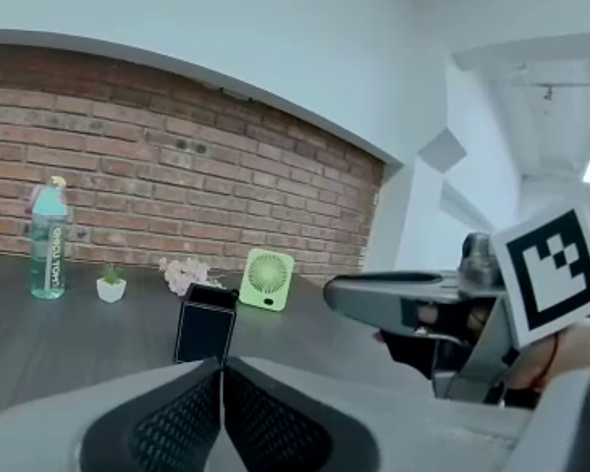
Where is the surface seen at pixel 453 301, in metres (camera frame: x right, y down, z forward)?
(0.100, 0.039, 0.145)

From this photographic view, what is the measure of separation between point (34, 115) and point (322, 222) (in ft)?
4.055

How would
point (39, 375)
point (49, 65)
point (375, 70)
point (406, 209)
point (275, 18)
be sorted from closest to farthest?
point (39, 375) → point (49, 65) → point (275, 18) → point (375, 70) → point (406, 209)

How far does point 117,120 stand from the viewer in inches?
23.50

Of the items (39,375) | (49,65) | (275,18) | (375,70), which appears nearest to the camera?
(39,375)

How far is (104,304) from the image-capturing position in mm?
428

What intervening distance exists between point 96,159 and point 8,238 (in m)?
0.399

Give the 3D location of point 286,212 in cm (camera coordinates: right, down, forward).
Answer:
(-3.4, -10.3, 107.6)

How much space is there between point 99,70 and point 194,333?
0.844 m

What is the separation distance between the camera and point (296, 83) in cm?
82.8

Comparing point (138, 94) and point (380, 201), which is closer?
point (138, 94)

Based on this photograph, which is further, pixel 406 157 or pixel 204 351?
pixel 406 157

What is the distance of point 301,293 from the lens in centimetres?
90.8

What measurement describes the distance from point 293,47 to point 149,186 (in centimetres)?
73.5

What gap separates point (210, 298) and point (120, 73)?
77.3cm

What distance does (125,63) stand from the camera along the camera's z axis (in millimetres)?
568

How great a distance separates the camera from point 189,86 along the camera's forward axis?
2.363ft

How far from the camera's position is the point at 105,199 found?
62.2cm

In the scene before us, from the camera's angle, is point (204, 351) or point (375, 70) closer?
point (204, 351)

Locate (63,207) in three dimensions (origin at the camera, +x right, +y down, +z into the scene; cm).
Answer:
(-48.3, -6.5, 36.8)

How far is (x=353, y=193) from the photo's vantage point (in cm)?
131.9

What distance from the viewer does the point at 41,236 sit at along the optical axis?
0.329 m

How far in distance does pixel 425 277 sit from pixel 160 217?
0.790 metres
